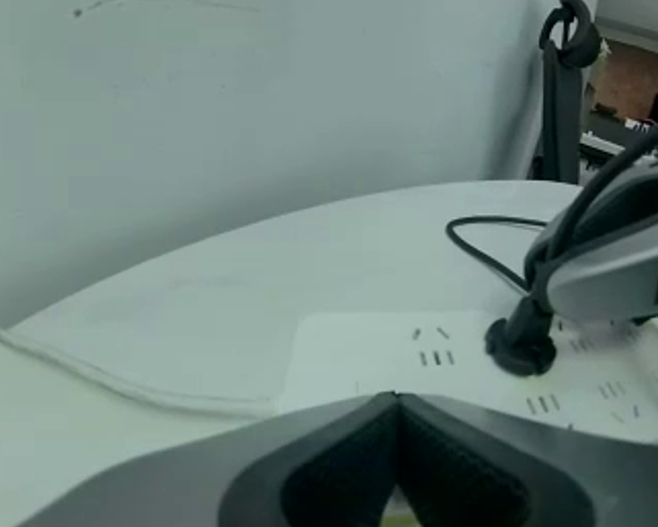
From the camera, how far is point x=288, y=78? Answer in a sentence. The depth of point x=288, y=78 is 272 mm.
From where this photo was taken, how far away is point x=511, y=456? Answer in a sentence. Along the camera's viewing axis, point x=511, y=456 is 60 mm out.
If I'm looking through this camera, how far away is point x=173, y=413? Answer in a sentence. As far as I can tell, point x=173, y=413 is 151 mm from the camera.
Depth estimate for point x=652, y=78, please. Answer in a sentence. The distance from the camera to point x=652, y=78 is 2694 mm.
